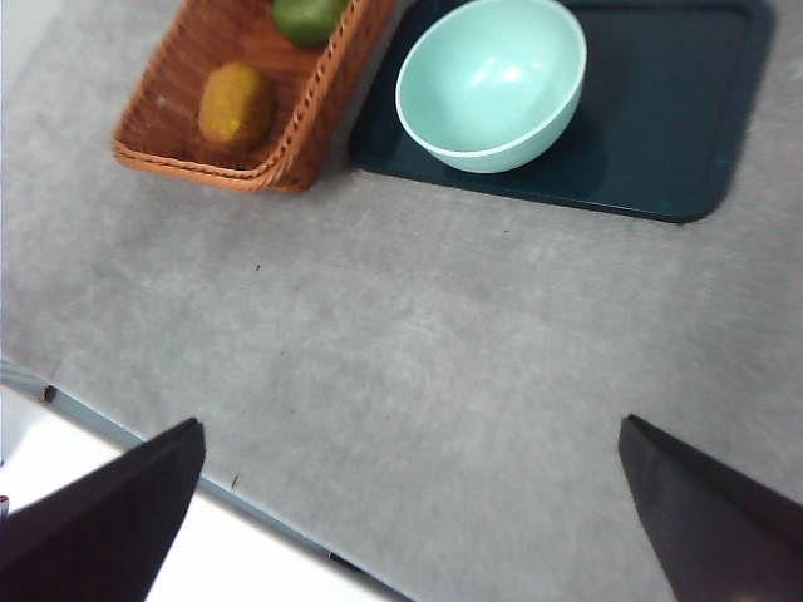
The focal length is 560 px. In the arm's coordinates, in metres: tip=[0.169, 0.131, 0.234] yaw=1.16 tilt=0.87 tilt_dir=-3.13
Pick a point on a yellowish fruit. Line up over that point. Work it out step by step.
Yellowish fruit: at (235, 105)
Spot straight below the gripper: (585, 500)
Gap right in the image: about -0.216 m
Gap up in the image: about 0.284 m
Image right, in the arm's axes = (cos(yaw), sin(yaw)) = (cos(1.16), sin(1.16)) = (0.399, 0.917)
Image up, in the arm's axes = (-sin(yaw), cos(yaw)) = (-0.917, 0.399)
Move = gap right * image right + gap up * image up = -0.216 * (0.399, 0.917) + 0.284 * (-0.917, 0.399) = (-0.347, -0.085) m
Target = tip + move = (0.169, 0.131) + (-0.347, -0.085) = (-0.178, 0.046) m
Length of the move = sqrt((-0.347)^2 + (-0.085)^2) = 0.357 m
Lined up to begin with (within 0.02 m)? 0.357 >= 0.02, so no
